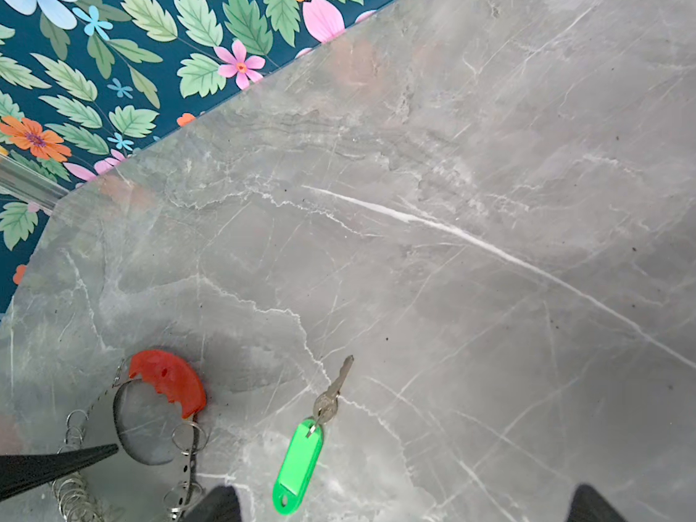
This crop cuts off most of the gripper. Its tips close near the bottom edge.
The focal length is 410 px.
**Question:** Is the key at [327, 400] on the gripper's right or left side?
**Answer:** left

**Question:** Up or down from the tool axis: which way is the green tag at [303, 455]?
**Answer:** down

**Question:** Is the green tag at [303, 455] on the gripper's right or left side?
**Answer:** left

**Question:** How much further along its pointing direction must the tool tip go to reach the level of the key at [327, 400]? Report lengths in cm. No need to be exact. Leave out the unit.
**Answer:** 13

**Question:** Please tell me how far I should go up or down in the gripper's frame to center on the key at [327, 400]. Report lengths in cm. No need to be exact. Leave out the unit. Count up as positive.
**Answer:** -9

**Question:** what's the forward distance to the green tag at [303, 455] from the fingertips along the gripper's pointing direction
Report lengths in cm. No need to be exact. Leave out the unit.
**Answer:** 11

